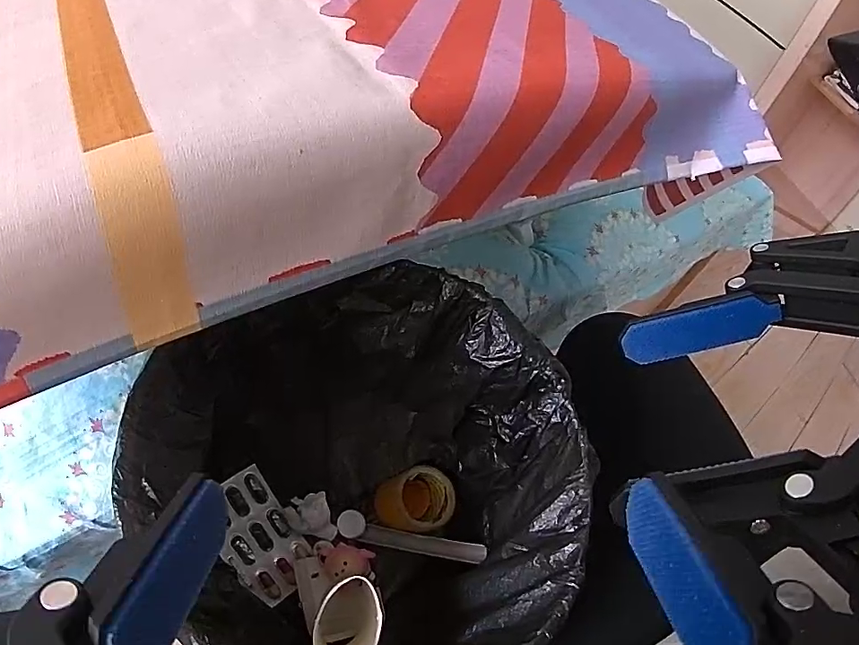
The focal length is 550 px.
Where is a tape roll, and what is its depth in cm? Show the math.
Position in the image: (418, 495)
Opposite edges: (373, 500), (455, 500)
Apparent size = 455 - 373 = 82 px
Real size ≈ 5.8 cm
Distance from the camera = focal length * real size / apparent size = 550 * 5.8 / 82 = 38.9 cm
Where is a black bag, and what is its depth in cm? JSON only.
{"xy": [532, 400], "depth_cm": 30.5}
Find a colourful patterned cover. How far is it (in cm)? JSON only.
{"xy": [233, 77], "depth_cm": 18.7}
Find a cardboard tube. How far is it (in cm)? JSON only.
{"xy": [347, 623], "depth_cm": 25.3}
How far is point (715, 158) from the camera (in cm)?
36.2
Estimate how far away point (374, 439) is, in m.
0.396
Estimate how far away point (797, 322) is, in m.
0.160
